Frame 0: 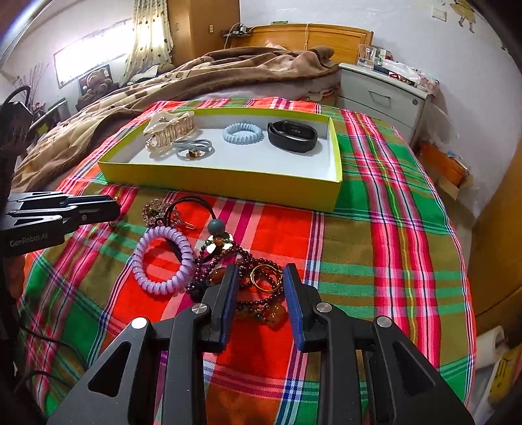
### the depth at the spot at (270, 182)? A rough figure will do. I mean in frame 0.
About 16 centimetres.

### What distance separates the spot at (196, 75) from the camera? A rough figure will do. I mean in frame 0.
About 53 centimetres.

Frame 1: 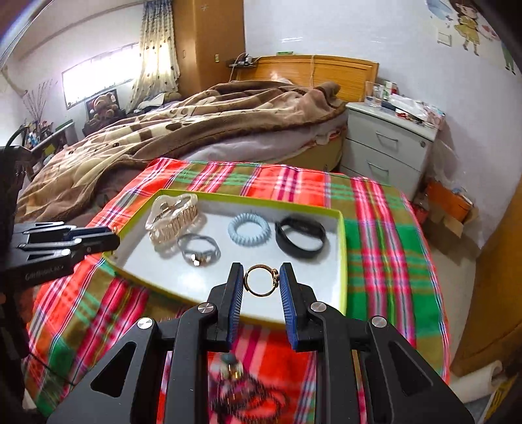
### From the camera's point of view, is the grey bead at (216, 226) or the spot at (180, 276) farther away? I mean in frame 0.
The grey bead at (216, 226).

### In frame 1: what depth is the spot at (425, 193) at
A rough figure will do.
About 73 centimetres.

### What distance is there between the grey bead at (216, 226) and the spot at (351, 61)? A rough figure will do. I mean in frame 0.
About 130 centimetres.

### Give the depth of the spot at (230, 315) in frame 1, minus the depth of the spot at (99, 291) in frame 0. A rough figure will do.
-4 centimetres.

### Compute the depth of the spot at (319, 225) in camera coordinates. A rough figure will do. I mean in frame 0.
About 16 centimetres.

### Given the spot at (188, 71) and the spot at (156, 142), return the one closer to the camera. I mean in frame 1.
The spot at (156, 142).

